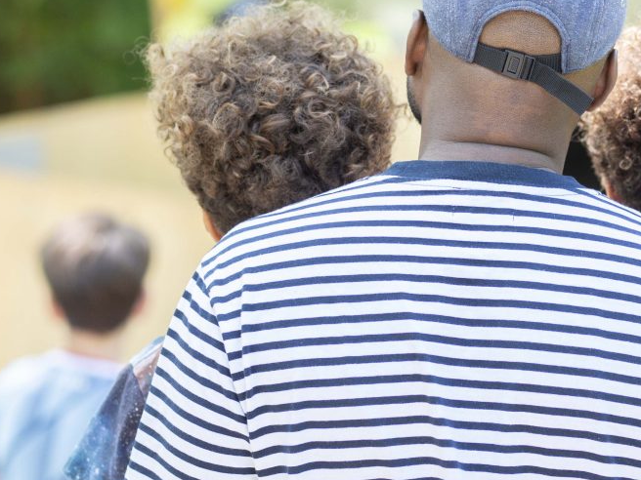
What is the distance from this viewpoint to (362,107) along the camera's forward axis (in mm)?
2215

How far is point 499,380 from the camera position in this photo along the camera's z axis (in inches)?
66.9

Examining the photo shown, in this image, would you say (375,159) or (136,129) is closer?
(375,159)

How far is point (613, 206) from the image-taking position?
5.84 feet

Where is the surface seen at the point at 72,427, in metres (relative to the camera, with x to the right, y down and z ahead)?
(-0.49, 0.38, 3.42)

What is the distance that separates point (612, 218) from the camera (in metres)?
1.76

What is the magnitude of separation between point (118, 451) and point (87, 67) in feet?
29.4

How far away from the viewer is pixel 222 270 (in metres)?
1.77

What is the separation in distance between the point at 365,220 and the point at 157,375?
11.6 inches

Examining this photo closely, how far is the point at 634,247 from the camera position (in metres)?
1.74

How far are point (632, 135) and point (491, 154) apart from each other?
0.48 meters

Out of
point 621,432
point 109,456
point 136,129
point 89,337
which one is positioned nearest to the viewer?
point 621,432

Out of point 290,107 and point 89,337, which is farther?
point 89,337

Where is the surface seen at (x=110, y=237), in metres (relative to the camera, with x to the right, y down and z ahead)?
(-0.43, -0.01, 3.53)

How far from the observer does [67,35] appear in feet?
35.7

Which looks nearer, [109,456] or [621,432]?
[621,432]

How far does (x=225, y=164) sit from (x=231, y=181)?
0.03m

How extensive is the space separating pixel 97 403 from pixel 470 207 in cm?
182

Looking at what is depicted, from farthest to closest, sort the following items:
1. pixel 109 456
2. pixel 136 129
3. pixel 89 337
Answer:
pixel 136 129
pixel 89 337
pixel 109 456

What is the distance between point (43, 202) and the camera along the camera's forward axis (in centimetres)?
672

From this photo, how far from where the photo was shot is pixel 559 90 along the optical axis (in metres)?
1.80

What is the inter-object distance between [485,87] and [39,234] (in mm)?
5102

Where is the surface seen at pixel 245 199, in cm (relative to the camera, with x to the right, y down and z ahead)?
(-10, -5, 223)
